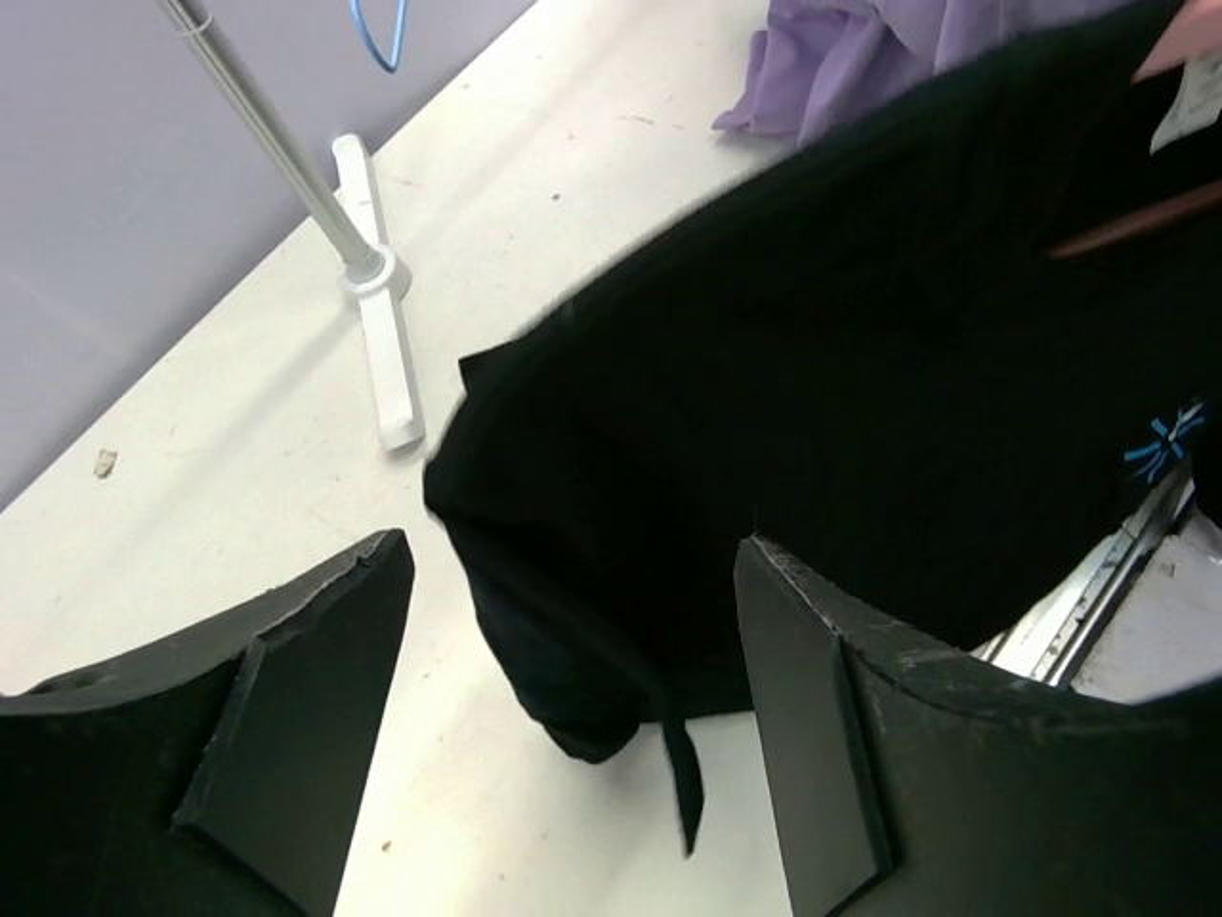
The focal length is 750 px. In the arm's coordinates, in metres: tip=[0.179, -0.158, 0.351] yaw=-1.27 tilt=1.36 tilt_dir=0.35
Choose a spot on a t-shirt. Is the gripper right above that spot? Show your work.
T-shirt: at (858, 383)
Spot straight below the gripper: (717, 750)
Gap right in the image ≈ 0.071 m
Gap up in the image ≈ 0.075 m
Image right, in the arm's axes = (cos(yaw), sin(yaw)) = (cos(-1.27), sin(-1.27)) = (0.296, -0.955)
Image up, in the arm's axes = (-sin(yaw), cos(yaw)) = (0.955, 0.296)
Move = gap right · image right + gap up · image up = 0.071 · (0.296, -0.955) + 0.075 · (0.955, 0.296) = (0.093, -0.046) m
New position = tip + move = (0.179, -0.158) + (0.093, -0.046) = (0.272, -0.204) m
Distance to move = √(0.093² + (-0.046)²) = 0.104 m
Lined up (within 0.02 m)? 0.104 ≥ 0.02, so no
